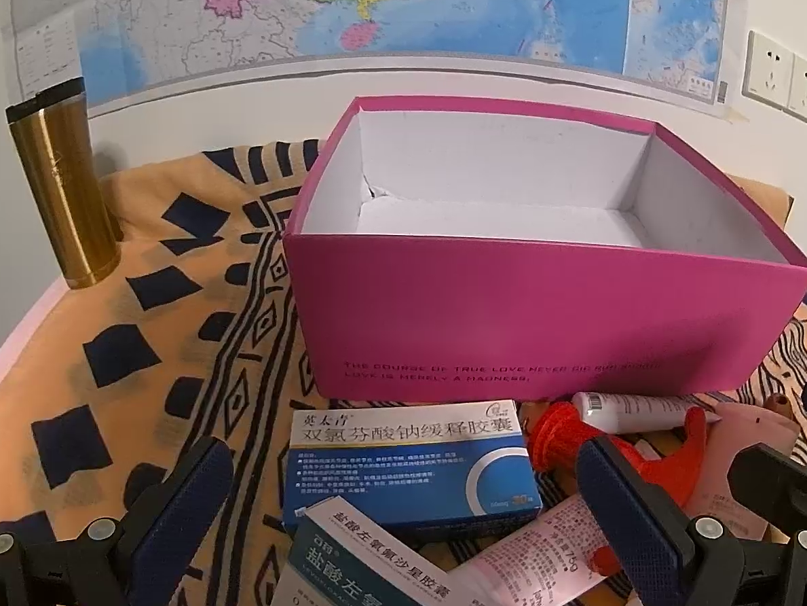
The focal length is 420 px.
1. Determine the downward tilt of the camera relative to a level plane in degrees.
38 deg
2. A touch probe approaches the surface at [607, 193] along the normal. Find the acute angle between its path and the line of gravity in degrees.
87 deg
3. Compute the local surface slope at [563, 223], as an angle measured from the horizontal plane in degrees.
5 deg
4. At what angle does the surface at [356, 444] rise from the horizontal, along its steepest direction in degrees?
2 deg
